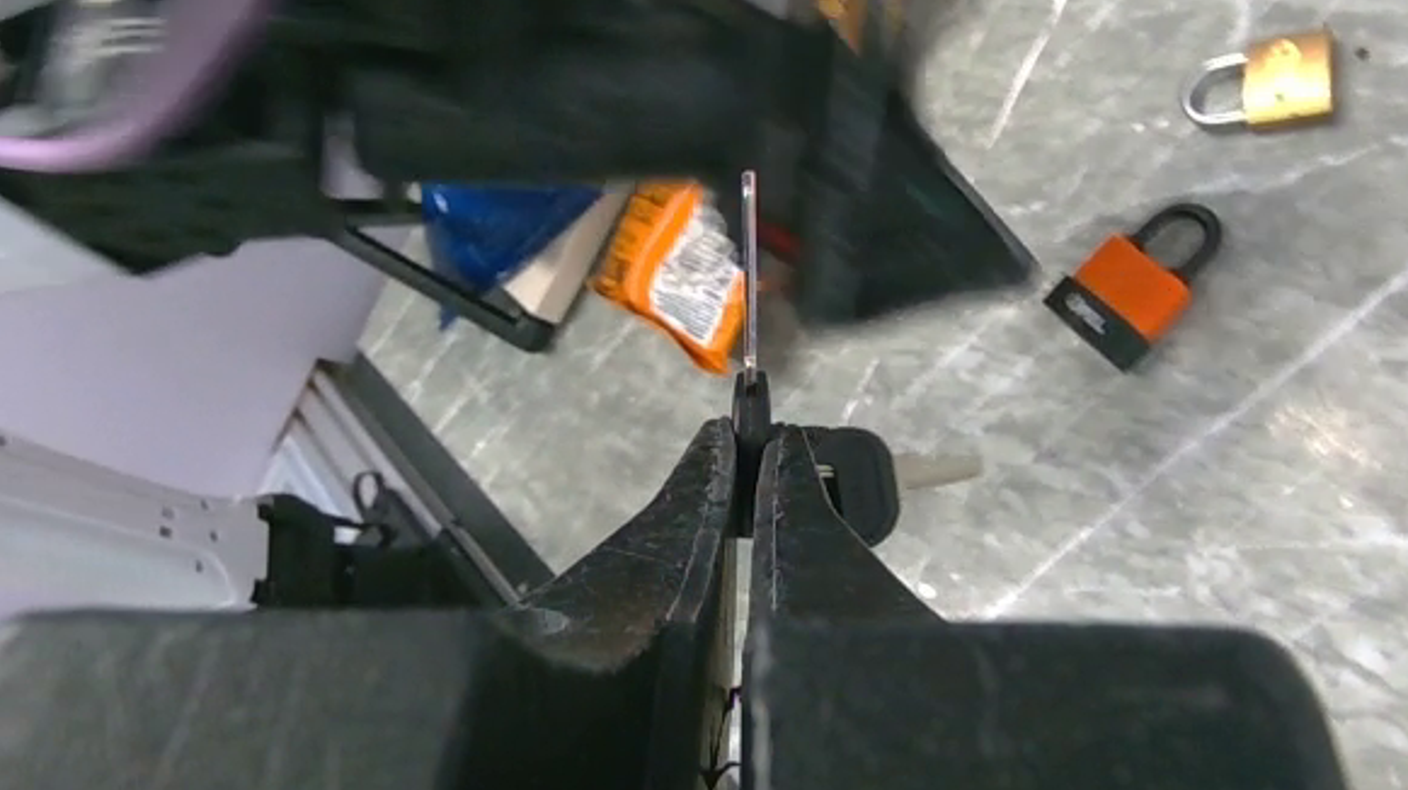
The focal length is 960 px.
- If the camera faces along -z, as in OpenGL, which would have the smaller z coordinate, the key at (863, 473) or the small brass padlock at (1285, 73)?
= the small brass padlock
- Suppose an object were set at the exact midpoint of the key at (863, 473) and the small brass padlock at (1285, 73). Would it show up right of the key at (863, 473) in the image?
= yes
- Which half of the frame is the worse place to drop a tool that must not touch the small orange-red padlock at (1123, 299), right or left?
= right
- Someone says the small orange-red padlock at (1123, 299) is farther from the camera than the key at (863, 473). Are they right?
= yes
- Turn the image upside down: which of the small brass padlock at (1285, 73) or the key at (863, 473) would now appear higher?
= the key
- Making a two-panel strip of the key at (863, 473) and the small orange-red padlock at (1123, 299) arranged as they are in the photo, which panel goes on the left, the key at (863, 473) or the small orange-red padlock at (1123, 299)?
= the key
